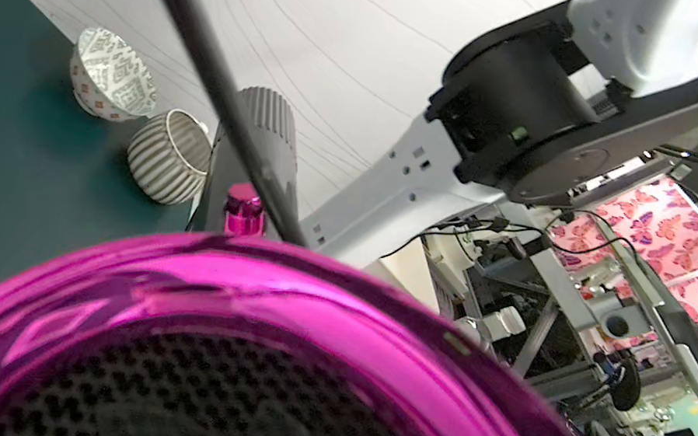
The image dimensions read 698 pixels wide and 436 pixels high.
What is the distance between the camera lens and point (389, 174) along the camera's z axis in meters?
0.44

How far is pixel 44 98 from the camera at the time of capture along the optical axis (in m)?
0.49

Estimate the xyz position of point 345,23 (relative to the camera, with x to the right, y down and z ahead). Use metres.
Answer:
(-0.009, -0.235, 0.686)

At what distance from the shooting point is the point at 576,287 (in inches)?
34.77

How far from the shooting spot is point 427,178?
0.42m

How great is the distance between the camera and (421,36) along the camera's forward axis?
2.333 ft

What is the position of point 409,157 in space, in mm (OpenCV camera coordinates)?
(40, -45, 428)

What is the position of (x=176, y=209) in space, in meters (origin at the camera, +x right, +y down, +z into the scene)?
(-0.215, -0.009, 0.624)

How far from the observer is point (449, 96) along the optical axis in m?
0.40

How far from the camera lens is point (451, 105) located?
403 millimetres

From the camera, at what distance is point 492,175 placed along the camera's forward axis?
15.44 inches

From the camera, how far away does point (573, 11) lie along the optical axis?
1.192 ft
